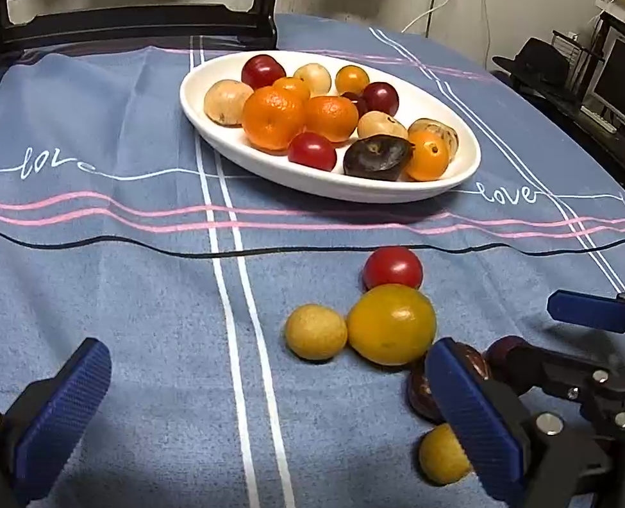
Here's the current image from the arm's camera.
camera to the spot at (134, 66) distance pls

14.2 in

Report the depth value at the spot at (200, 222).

8.7 in

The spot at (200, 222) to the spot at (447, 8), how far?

50.1 in

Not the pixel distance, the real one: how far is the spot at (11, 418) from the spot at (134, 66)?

15.8 in

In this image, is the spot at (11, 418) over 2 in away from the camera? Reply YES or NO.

YES

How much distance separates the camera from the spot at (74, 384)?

3.3 in

